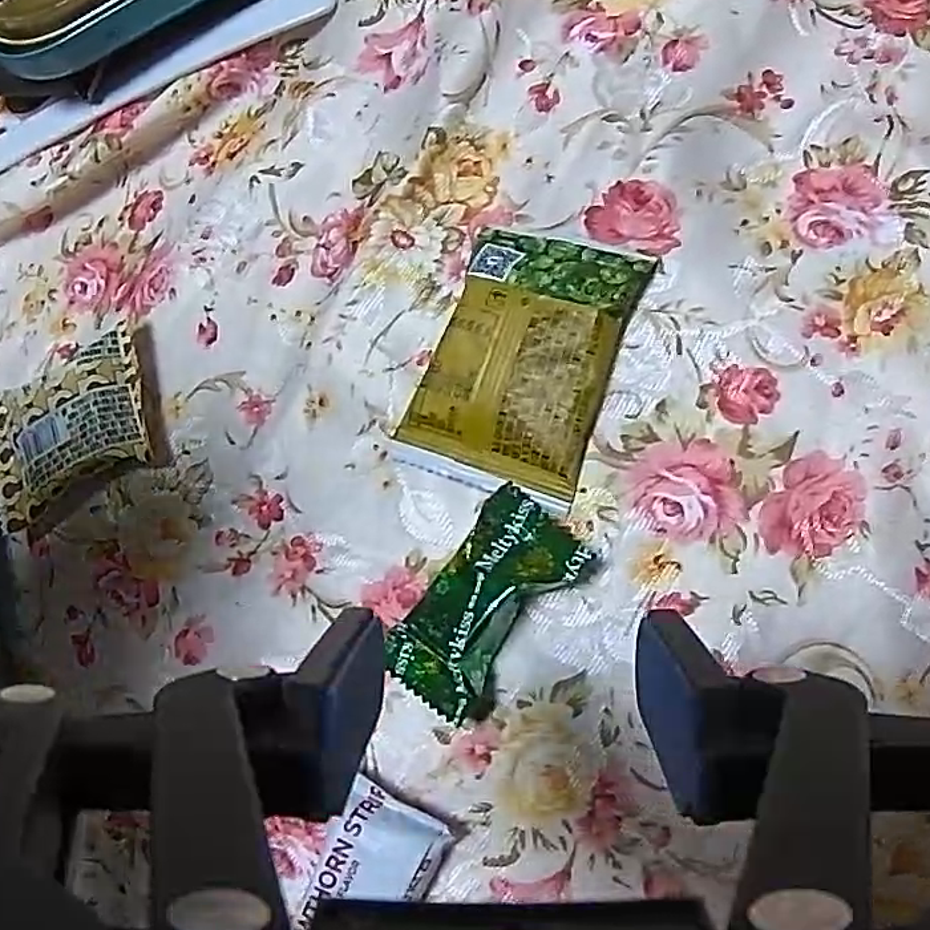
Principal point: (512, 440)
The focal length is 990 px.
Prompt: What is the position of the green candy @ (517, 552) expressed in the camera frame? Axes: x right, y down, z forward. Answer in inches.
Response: (0.0, 1.6, 9.6)

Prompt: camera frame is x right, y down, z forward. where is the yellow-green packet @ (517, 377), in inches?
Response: (0.0, -0.1, 10.1)

